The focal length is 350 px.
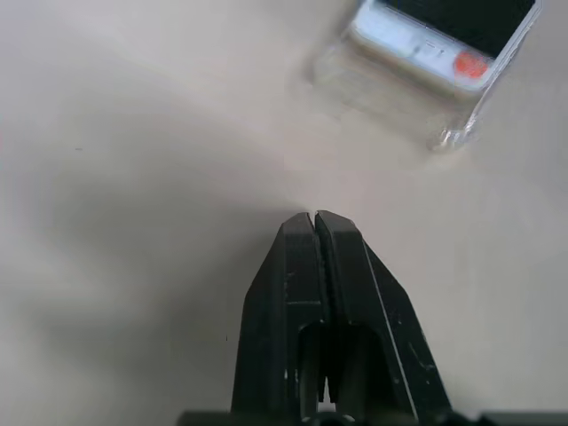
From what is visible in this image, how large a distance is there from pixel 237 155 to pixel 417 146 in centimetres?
5.6

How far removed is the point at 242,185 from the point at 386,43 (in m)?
0.063

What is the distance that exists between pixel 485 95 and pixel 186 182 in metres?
0.096

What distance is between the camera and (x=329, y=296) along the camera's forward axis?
64 mm

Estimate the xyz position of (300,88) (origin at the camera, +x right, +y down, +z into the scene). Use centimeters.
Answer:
(0.5, -4.1, 11.5)

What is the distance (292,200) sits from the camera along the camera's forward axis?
0.107 meters

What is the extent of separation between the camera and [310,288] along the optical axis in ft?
0.208

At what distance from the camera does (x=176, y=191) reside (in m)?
0.107

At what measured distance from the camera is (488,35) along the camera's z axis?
0.107m

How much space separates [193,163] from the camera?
110 mm

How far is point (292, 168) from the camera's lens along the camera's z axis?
0.359 feet

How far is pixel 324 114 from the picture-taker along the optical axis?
113 millimetres

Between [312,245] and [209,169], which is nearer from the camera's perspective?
[312,245]

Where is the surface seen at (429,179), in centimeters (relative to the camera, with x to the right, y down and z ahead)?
(4.4, -1.0, 10.7)

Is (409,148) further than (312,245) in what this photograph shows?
Yes

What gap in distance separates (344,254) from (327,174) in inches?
1.71
